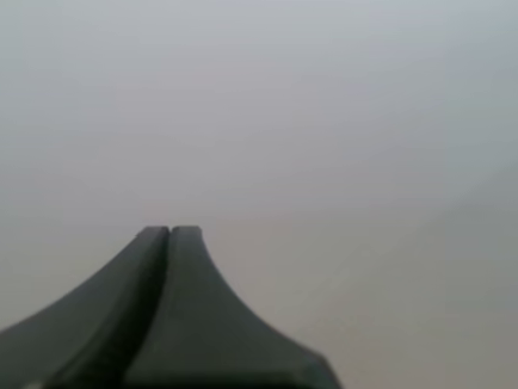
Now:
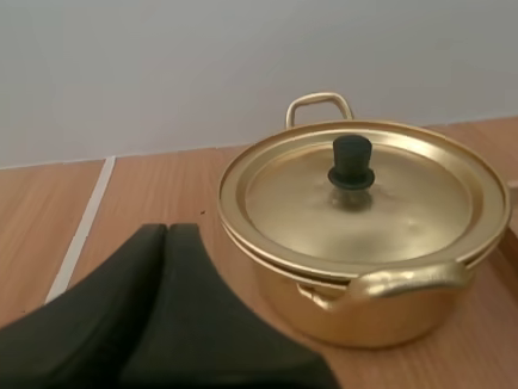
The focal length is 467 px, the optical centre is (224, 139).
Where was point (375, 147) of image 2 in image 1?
out of view
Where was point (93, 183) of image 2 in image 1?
out of view
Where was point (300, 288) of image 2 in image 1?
out of view
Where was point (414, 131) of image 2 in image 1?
out of view
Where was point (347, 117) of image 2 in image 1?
out of view
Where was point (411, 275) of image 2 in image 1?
out of view
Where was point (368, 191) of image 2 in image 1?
out of view
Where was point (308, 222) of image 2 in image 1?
out of view
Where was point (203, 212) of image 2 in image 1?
out of view
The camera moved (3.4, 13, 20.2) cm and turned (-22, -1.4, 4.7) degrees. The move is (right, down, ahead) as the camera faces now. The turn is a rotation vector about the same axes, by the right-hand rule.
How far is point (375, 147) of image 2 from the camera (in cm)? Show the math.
Match in image 1: out of view, so can't triangulate
Depth ≈ 33.2 cm
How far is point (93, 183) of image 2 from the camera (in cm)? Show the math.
Match in image 1: out of view, so can't triangulate
Depth ≈ 46.9 cm
